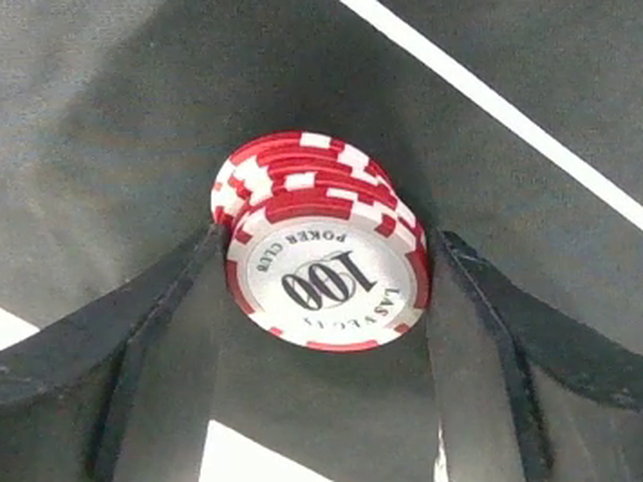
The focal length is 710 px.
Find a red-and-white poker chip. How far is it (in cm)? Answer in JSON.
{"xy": [327, 268], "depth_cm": 13.6}
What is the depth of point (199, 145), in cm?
14.7
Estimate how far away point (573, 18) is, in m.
0.12
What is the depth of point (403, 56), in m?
0.13
